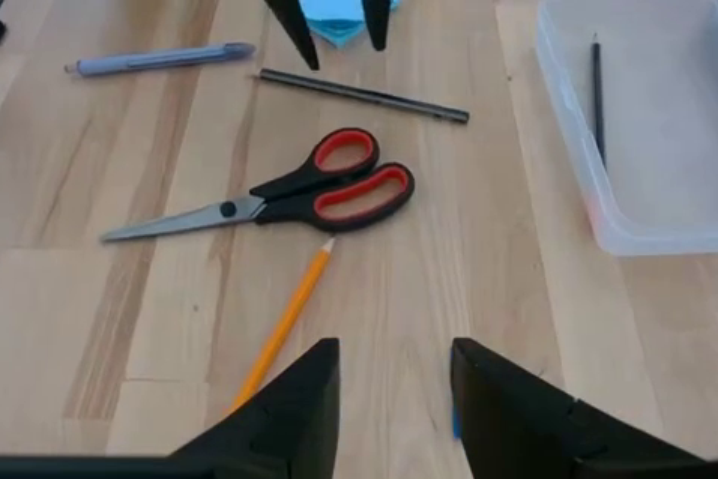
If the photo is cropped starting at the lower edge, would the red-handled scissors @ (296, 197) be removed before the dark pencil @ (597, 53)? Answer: yes
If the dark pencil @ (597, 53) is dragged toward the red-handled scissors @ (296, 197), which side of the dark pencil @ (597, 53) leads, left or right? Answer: left
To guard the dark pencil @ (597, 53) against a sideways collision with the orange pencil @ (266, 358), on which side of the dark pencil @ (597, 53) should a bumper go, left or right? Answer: left
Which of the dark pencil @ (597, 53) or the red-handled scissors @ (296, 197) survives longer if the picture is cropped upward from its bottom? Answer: the dark pencil
